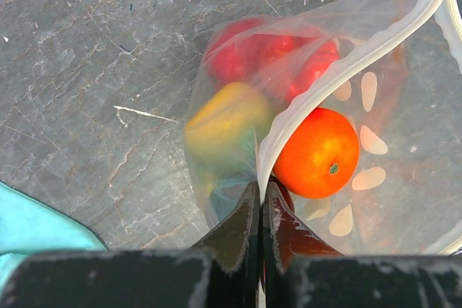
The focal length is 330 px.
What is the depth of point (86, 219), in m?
0.363
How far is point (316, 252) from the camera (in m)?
0.075
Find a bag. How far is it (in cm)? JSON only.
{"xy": [423, 114], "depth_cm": 38.7}
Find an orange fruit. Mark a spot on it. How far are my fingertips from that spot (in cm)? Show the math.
Where the fingertips would meet: at (261, 188), depth ≈ 14.9 cm
Orange fruit: at (317, 160), depth ≈ 26.5 cm
Ahead = object depth - fingertip depth = 26.5 - 14.9 = 11.6 cm
Right of the fingertips ≈ 4.2 cm
Down from the fingertips ≈ -0.7 cm
Straight-line distance = √(ahead² + right² + down²) = √(11.6² + 4.2² + (-0.7)²) = 12.4 cm
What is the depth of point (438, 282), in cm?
3.1
